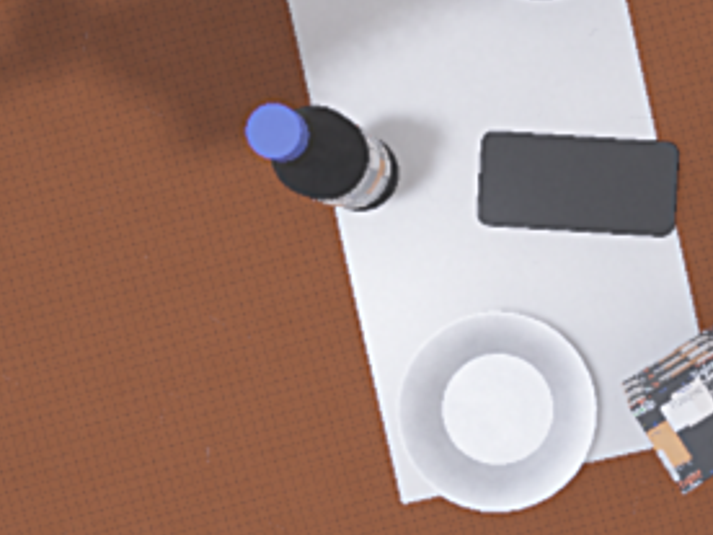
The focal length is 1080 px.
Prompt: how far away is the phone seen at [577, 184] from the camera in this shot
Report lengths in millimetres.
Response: The depth is 812 millimetres.

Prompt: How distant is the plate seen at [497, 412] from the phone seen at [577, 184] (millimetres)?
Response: Roughly 186 millimetres in a straight line.

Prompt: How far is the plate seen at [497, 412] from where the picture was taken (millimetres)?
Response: 826 millimetres or so.

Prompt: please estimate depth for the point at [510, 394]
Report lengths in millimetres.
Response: It's about 825 millimetres away.

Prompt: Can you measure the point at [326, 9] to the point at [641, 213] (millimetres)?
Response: 290 millimetres or so.

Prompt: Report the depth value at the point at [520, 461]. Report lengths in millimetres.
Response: Somewhere near 821 millimetres.

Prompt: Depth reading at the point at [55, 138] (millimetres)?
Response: Close to 909 millimetres.

